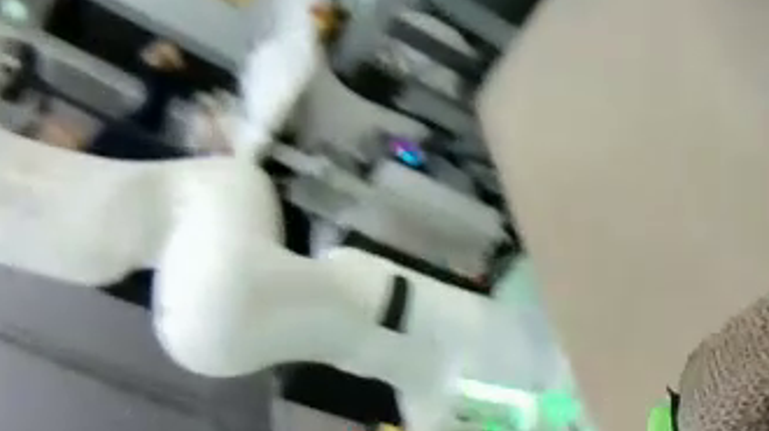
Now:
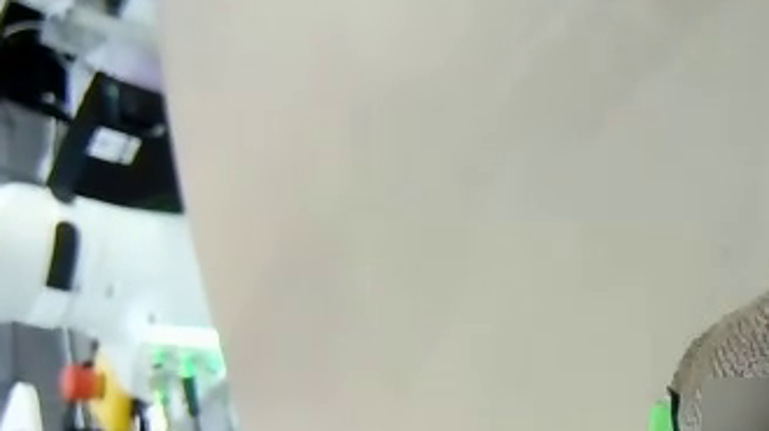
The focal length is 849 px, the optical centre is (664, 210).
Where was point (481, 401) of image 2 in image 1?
out of view
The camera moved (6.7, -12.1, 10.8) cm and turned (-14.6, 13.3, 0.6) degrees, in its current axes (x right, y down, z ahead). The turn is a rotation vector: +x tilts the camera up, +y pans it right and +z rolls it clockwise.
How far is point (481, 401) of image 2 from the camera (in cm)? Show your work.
Same point in image 1: out of view, so can't triangulate
Depth by eye: about 30.1 cm
